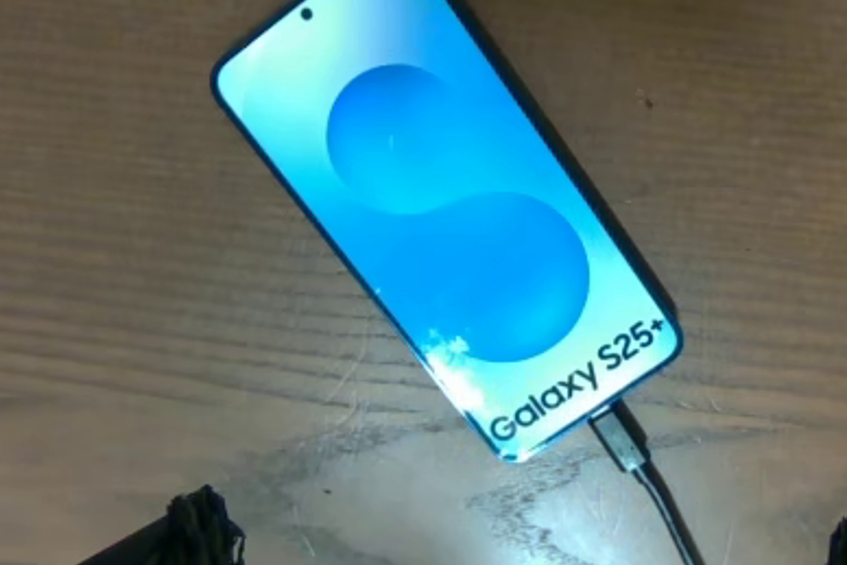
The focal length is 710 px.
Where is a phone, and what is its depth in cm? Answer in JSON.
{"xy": [374, 97], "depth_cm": 21.2}
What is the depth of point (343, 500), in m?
0.251
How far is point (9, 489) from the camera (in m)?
0.245
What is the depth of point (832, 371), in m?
0.247
